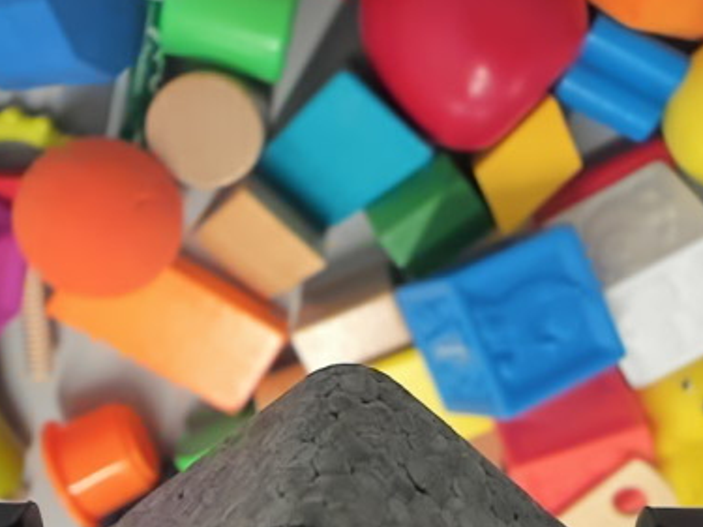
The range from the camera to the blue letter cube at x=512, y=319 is 33 cm.
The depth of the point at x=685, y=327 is 36 cm.
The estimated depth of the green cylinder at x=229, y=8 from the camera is 35 cm.
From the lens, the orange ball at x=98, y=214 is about 33 cm away.
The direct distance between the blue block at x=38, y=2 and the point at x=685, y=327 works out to 26 cm.
